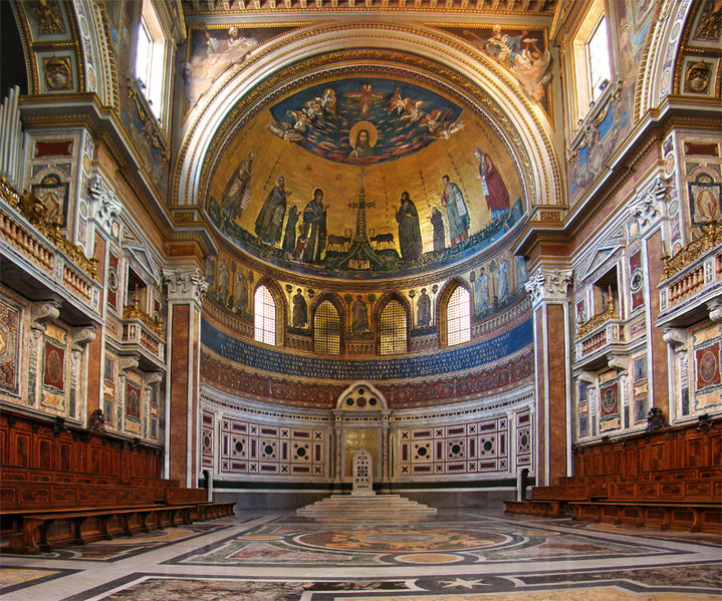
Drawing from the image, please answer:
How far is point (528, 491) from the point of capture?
2770 centimetres

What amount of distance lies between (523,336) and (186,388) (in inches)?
523

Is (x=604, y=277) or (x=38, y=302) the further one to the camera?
(x=604, y=277)

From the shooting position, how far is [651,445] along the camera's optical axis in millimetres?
18688

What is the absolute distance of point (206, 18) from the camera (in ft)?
93.6

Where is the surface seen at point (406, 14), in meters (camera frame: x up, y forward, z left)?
(11.73, 29.06, -1.85)

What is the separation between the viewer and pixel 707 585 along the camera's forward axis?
286 inches

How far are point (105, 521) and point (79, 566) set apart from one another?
14.4 feet

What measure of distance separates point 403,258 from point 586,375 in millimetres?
14226

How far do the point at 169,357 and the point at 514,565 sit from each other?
1878 centimetres

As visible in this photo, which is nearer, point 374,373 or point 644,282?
point 644,282

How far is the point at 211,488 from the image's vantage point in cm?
2834

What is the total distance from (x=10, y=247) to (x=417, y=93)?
864 inches

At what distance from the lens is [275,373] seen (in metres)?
33.4

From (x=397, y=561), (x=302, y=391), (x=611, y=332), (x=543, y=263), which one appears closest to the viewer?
(x=397, y=561)

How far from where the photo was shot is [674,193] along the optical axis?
1870cm

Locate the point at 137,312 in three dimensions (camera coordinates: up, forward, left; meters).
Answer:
(-0.37, 21.75, 6.87)

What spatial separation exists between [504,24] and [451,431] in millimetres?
17768

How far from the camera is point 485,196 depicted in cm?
3225

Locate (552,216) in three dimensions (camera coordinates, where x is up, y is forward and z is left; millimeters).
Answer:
(3207, 26969, -7292)

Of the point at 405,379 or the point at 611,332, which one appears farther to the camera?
the point at 405,379

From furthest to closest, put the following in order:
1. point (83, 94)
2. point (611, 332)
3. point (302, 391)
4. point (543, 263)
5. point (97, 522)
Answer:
point (302, 391)
point (543, 263)
point (611, 332)
point (83, 94)
point (97, 522)

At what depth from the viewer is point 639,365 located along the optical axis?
67.2ft
